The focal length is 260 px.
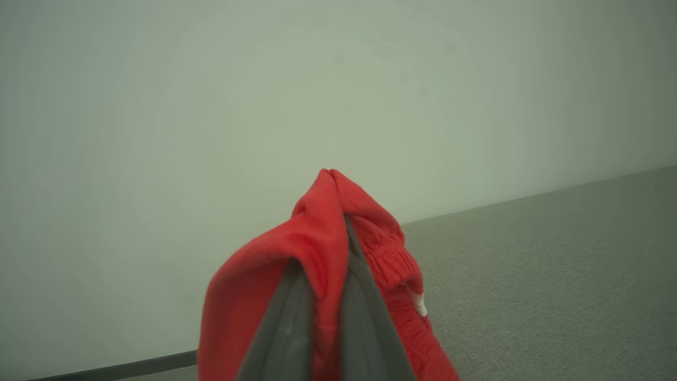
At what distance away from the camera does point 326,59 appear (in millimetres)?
478

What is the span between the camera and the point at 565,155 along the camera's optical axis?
63.2 centimetres

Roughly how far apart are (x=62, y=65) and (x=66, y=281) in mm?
476

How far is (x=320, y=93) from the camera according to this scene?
1.645 feet

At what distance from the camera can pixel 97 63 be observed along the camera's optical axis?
0.431 meters

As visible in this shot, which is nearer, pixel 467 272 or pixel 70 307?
pixel 467 272

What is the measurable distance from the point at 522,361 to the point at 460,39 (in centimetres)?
53.9

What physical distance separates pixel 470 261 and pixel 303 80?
1.438 feet

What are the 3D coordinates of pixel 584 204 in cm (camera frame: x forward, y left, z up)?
(50.6, -49.8, 1.2)

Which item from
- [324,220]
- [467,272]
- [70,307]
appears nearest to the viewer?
[324,220]

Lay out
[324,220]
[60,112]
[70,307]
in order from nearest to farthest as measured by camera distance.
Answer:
[324,220] → [60,112] → [70,307]

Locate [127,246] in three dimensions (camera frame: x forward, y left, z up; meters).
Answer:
(0.567, 0.483, -0.082)

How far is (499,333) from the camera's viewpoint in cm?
28.6

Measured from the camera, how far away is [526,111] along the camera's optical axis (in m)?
0.565

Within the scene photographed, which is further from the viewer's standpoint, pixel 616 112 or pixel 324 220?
pixel 616 112

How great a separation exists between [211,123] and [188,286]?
401mm

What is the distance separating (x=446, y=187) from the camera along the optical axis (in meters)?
0.618

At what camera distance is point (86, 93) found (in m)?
0.447

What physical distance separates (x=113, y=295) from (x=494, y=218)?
89.7 cm

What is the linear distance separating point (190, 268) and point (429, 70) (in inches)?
27.16

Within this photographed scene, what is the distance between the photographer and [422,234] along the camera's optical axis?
0.503 meters

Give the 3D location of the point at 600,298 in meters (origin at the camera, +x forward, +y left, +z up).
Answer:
(0.306, -0.325, -0.110)

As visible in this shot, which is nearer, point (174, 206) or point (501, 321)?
point (501, 321)
